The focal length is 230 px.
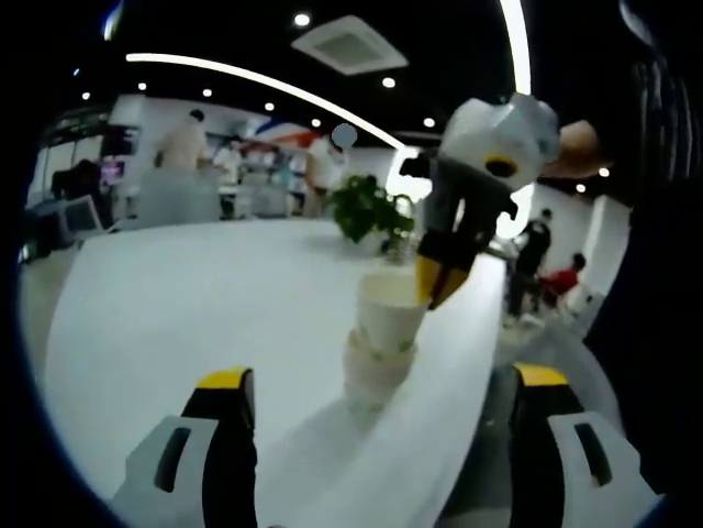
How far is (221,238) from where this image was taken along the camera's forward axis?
2.381ft

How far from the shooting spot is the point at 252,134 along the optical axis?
4.019 meters

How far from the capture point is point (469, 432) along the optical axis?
24.0 centimetres

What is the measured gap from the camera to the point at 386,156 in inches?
220.55

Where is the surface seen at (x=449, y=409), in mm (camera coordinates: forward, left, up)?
(280, -106, -198)

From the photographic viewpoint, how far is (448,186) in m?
0.181

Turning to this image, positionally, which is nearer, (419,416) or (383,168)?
(419,416)

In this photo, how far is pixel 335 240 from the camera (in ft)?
3.521

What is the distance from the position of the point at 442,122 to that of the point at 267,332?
500.3 cm

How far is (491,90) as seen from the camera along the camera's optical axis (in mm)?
2248

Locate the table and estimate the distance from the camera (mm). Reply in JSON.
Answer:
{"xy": [197, 319], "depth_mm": 312}

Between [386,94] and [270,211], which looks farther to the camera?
[386,94]

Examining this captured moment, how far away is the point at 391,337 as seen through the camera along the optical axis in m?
0.189

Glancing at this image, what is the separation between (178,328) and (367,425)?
1.077ft

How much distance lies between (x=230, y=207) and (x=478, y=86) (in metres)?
3.630

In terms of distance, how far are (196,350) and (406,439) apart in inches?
12.31

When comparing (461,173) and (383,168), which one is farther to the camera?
(383,168)

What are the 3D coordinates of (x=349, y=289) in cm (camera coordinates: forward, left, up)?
(59.2, 6.5, -4.8)
